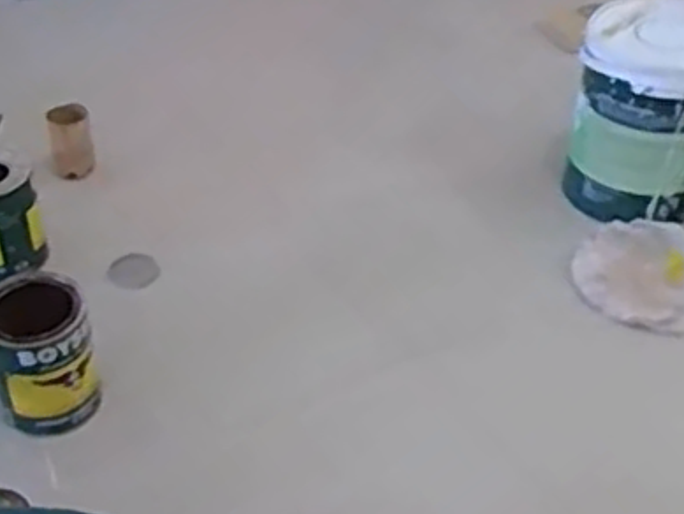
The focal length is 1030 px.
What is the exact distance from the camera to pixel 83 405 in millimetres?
1015

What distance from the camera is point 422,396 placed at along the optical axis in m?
1.101

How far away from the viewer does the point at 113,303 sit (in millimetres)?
1152

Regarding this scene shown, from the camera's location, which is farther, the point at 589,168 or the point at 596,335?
the point at 589,168

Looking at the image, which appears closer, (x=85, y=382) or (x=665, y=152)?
(x=85, y=382)

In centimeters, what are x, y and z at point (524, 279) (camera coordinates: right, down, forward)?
(21.0, 2.6, 123.1)

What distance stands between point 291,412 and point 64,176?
18.81 inches

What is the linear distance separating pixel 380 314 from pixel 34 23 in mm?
893

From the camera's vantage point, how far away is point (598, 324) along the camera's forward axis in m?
1.147

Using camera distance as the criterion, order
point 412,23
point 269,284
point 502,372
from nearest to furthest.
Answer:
point 502,372 < point 269,284 < point 412,23

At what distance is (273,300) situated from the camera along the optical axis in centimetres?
120.9

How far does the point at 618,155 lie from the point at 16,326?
70.9 centimetres

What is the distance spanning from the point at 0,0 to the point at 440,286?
1.008 metres

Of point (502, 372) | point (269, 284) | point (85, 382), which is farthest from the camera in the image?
point (269, 284)

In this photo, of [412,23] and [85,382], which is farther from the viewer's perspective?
[412,23]

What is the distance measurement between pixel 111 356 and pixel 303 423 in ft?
0.734

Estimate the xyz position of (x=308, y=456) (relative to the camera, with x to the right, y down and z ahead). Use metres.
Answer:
(-0.034, 0.204, 1.056)

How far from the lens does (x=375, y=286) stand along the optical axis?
48.71 inches

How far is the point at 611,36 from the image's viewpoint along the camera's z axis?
1.201 m

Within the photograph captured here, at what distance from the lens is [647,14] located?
122.8 centimetres

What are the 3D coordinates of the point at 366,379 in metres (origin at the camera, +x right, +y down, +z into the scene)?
(0.026, 0.133, 1.134)

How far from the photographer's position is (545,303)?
1186 millimetres

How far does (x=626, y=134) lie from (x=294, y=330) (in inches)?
17.19
